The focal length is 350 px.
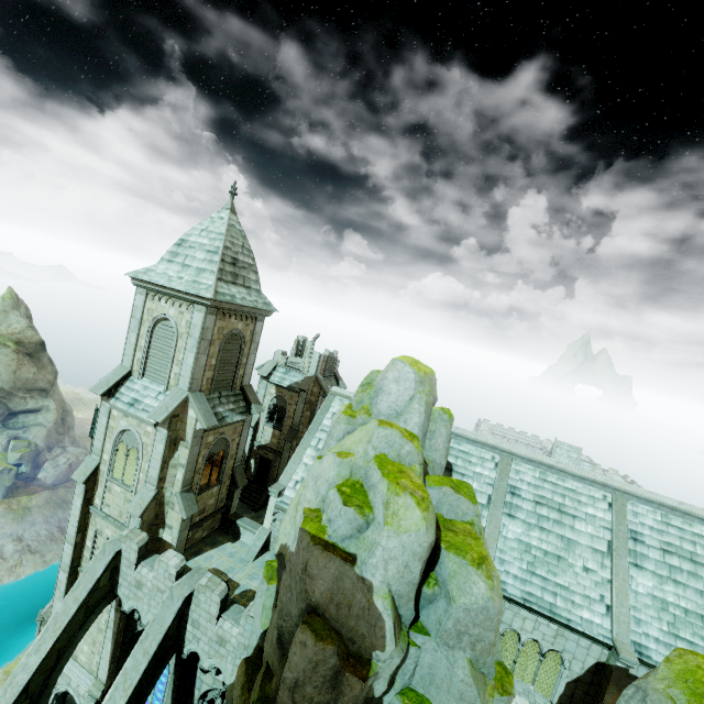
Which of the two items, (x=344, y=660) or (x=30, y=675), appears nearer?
(x=344, y=660)

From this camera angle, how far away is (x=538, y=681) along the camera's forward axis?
28.3 m

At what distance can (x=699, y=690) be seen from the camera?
820cm

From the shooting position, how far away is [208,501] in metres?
20.4

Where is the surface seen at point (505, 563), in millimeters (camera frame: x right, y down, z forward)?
(7922, 10932, 18172)

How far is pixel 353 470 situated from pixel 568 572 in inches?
573

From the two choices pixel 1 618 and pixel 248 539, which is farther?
pixel 1 618

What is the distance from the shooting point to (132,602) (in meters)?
16.2

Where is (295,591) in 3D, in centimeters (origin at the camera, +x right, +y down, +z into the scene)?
(-159, 672, 989)

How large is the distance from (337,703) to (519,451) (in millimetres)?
16918

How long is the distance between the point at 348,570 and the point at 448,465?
1379cm

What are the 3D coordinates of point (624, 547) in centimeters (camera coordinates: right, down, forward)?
(1390, 997, 1797)

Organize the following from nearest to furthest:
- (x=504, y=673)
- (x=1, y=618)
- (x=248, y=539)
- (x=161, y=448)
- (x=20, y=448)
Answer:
(x=504, y=673) → (x=161, y=448) → (x=248, y=539) → (x=1, y=618) → (x=20, y=448)

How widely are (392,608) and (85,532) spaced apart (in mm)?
18874

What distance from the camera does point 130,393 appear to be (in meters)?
18.4

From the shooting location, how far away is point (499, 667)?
1103 centimetres

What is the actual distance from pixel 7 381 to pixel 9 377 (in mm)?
569

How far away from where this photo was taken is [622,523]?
1867 centimetres

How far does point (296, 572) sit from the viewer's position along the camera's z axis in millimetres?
9859

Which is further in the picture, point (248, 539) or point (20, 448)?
point (20, 448)

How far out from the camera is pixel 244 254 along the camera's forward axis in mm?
20203

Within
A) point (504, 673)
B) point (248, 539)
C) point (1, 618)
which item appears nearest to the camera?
point (504, 673)

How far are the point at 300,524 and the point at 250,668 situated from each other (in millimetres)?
5901
